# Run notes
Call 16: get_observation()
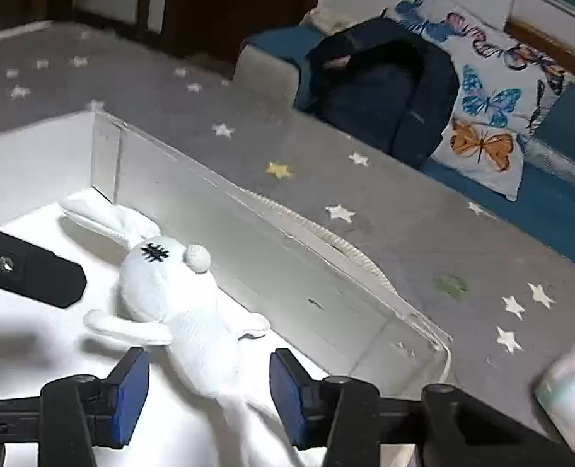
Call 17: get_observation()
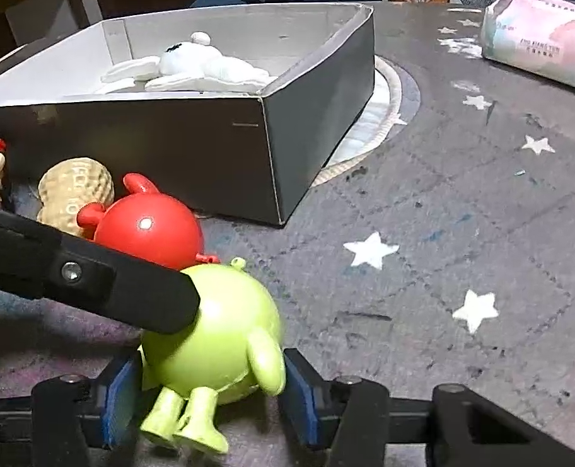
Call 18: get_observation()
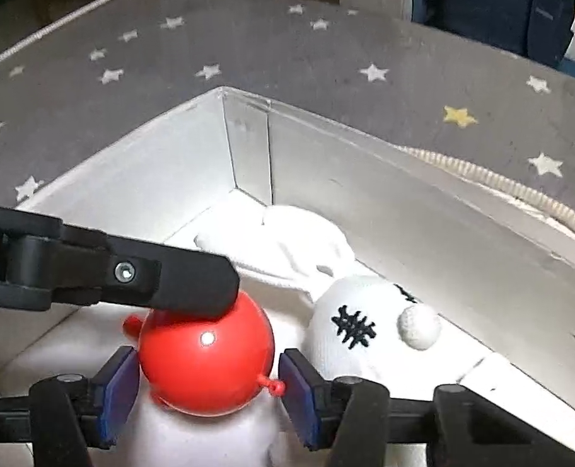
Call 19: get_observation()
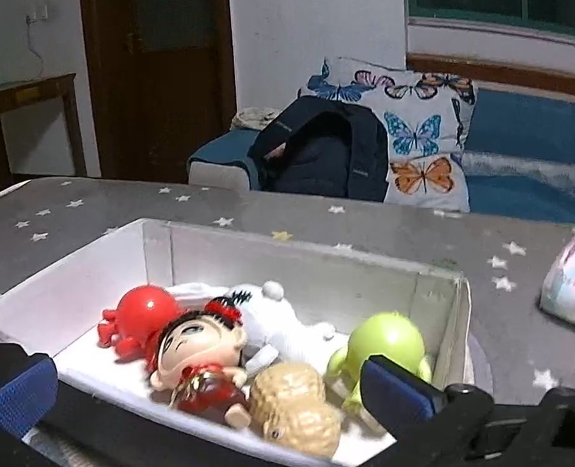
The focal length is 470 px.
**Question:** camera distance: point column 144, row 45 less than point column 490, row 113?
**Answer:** no

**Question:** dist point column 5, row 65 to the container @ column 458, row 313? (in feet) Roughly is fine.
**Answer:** 10 feet

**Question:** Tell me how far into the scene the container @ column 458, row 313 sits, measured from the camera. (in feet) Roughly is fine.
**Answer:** 1 foot

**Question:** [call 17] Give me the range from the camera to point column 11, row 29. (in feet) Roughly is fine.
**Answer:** 8 feet

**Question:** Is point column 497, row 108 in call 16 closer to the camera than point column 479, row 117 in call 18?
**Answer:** no

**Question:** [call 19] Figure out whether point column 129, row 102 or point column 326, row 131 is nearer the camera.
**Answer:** point column 326, row 131

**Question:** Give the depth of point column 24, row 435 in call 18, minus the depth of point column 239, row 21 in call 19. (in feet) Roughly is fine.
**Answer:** -6 feet

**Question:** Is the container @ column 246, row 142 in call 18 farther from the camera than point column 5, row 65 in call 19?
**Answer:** no

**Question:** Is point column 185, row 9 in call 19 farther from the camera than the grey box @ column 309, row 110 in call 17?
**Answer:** yes

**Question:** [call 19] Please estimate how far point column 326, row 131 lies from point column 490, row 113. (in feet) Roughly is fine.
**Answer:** 3 feet

